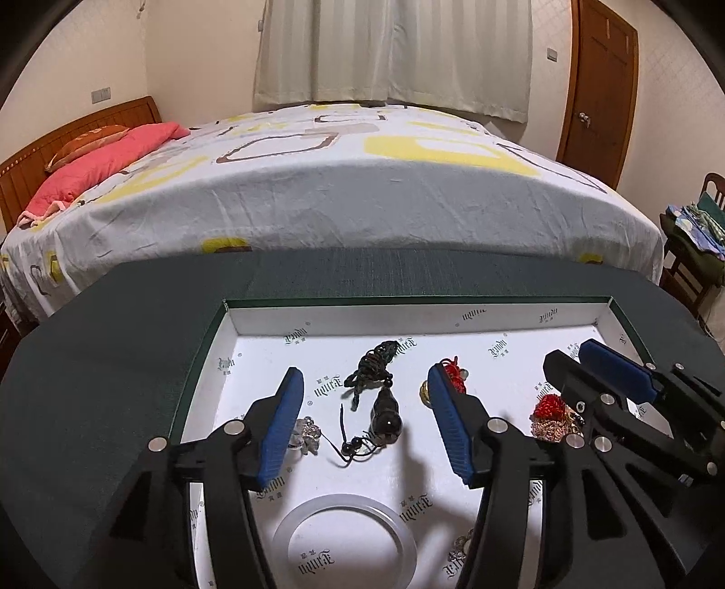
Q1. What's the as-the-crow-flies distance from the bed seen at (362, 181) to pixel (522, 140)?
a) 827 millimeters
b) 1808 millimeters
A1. b

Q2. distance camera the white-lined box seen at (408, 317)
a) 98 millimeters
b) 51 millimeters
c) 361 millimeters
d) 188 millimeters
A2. d

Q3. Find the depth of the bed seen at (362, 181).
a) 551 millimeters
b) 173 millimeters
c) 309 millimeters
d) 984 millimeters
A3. c

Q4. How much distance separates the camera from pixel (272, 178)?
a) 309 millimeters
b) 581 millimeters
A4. a

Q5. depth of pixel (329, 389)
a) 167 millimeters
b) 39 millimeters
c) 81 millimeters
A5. a

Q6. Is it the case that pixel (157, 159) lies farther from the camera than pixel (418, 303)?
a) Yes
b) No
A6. a

